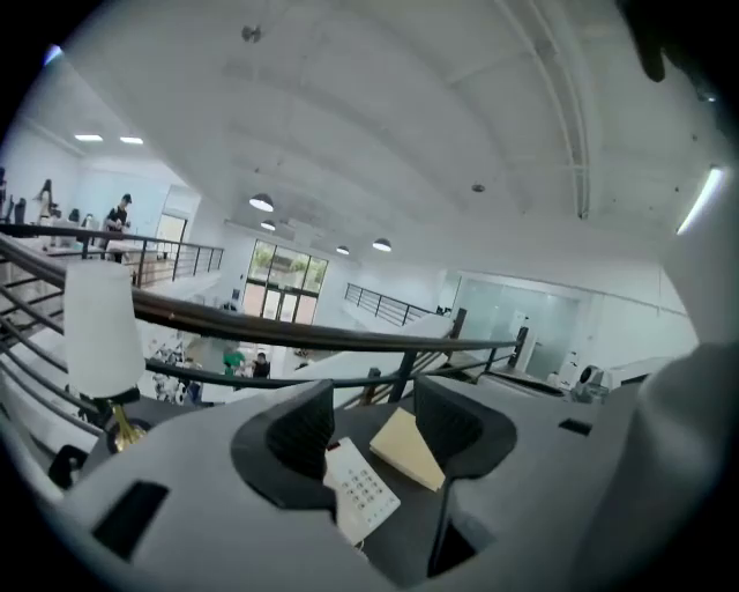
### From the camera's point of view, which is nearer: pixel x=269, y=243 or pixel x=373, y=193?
pixel x=373, y=193

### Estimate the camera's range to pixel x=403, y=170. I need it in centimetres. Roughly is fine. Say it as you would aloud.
three hundred twelve centimetres

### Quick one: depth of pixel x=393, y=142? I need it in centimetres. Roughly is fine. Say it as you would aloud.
two hundred forty-seven centimetres

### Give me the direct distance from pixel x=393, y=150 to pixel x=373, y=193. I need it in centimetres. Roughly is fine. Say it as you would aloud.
one hundred fifty-two centimetres

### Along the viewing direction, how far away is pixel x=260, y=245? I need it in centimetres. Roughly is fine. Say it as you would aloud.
five hundred eighty-seven centimetres

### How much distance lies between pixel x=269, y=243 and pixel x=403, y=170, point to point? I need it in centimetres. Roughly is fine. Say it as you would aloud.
five hundred forty-five centimetres

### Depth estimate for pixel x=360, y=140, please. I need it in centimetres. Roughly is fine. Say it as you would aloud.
two hundred fifty-five centimetres

